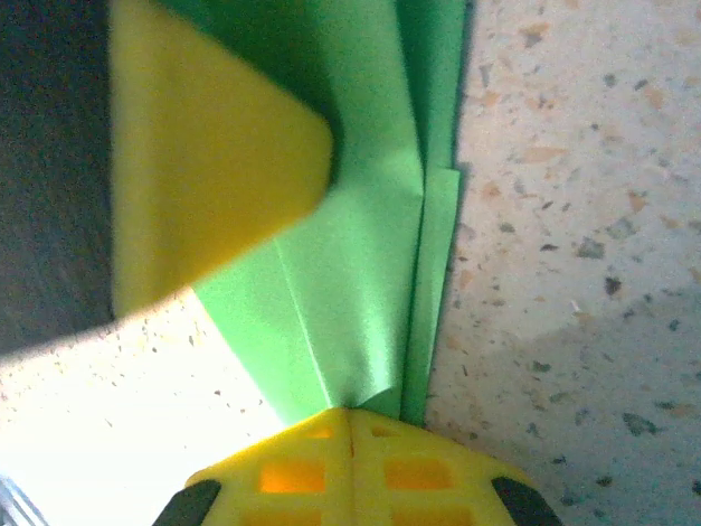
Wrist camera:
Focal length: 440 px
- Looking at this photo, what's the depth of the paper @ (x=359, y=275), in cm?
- 7.7 centimetres.
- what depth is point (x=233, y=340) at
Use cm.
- 10.4 centimetres.
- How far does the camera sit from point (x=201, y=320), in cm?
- 11.0 centimetres.
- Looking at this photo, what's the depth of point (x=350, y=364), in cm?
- 8.4 centimetres.
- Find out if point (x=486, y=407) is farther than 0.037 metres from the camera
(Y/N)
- Y.
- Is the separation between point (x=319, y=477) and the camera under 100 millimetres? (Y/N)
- Y.
